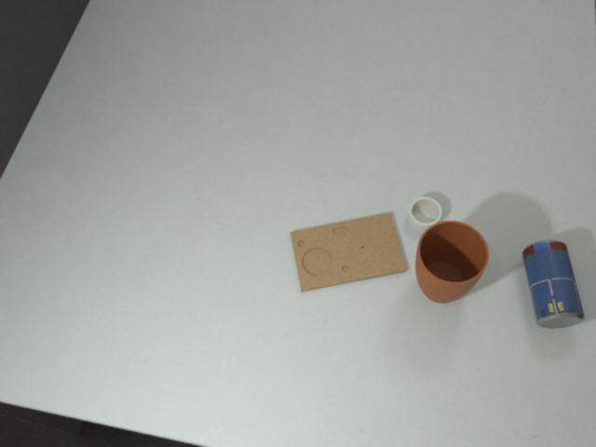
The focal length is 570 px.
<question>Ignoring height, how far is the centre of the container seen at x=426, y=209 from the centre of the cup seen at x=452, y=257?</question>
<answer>120 millimetres</answer>
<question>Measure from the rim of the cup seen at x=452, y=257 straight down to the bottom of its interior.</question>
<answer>117 millimetres</answer>
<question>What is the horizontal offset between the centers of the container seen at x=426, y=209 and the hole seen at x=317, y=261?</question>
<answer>199 millimetres</answer>
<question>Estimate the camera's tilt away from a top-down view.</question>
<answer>27°</answer>
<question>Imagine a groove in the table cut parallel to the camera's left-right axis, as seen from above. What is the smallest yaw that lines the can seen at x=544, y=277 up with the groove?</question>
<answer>89°</answer>
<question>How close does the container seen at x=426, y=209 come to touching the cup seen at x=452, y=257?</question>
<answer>51 millimetres</answer>
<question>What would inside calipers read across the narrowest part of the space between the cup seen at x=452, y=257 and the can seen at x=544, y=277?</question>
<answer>82 millimetres</answer>
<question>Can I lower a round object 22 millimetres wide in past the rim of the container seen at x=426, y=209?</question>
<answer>Yep</answer>
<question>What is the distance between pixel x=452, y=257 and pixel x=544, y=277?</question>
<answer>138 millimetres</answer>
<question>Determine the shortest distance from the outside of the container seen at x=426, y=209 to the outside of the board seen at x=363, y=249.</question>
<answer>28 millimetres</answer>
